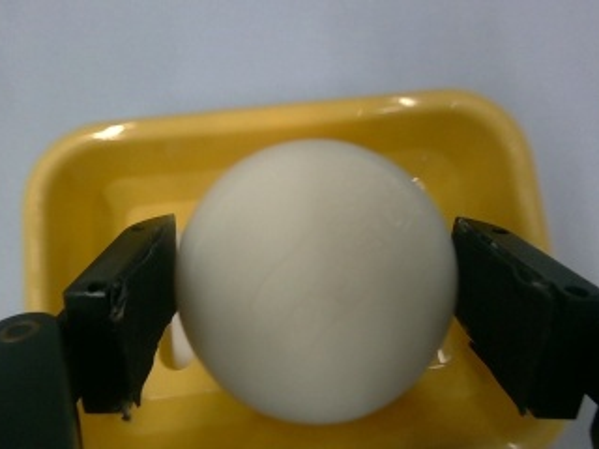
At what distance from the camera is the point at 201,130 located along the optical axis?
0.103m

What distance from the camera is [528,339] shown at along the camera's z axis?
70 millimetres

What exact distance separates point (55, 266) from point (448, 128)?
0.361ft

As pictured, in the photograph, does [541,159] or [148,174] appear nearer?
[148,174]

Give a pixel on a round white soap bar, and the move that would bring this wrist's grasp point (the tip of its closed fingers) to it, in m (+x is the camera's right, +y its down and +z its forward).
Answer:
[315,232], offset (0.003, -0.005, -0.024)

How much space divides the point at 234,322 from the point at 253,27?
11.1cm

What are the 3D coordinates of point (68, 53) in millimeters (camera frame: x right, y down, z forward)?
(-83, -62, 140)

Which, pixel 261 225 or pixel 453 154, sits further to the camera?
pixel 453 154

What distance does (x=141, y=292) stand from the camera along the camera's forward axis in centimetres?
7.2

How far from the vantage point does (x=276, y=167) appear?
91 mm

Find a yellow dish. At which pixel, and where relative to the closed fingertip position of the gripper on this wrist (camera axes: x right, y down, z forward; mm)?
(85,163), offset (-58, -23, -8)

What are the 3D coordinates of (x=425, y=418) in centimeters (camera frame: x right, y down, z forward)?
(3.2, 5.0, 10.7)

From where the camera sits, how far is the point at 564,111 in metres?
0.150

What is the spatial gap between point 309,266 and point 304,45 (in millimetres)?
94

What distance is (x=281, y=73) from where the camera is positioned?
145 mm

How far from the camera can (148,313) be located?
75 mm

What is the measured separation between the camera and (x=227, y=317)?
0.285ft

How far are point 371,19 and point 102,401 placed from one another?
147mm

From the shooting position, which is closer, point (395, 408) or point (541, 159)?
point (395, 408)
